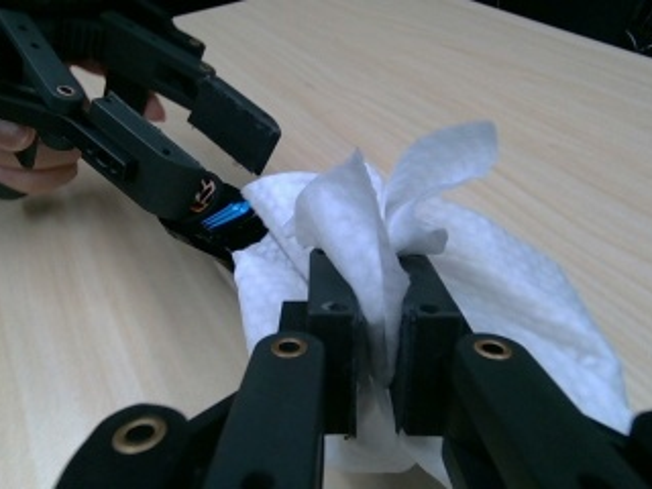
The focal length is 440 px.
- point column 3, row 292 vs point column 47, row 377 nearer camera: Point column 47, row 377
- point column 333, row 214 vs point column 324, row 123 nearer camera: Point column 333, row 214
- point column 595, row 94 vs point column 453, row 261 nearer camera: Point column 453, row 261
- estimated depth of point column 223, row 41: 425 mm
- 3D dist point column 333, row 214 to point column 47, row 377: 155 mm
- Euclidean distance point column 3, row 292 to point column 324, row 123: 214 mm
